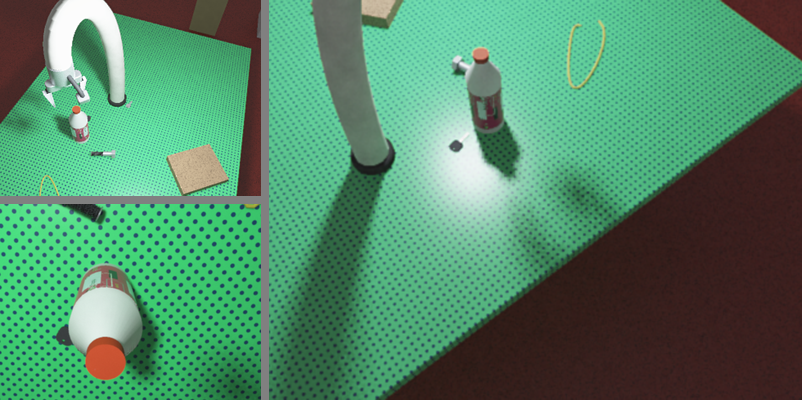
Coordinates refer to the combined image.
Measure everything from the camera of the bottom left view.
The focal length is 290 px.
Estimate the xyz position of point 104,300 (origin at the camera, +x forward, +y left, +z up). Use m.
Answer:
(0.258, 0.023, 0.001)

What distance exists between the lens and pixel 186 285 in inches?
16.42

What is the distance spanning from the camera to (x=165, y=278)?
0.41 m

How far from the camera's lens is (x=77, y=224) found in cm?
37.8

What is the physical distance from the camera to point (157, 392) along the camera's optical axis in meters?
0.47

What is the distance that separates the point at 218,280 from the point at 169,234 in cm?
9.4

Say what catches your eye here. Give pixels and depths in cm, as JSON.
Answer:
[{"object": "key", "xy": [63, 336], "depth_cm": 42.4}, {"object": "bottle", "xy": [105, 320], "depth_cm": 24.2}]

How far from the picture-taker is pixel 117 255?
0.40 metres

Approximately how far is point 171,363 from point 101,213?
24.2cm

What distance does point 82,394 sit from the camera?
0.46 m

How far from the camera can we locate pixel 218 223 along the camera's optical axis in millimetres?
394

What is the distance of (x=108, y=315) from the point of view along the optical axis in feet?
0.81

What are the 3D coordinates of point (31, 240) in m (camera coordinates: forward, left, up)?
(0.379, 0.133, 0.083)
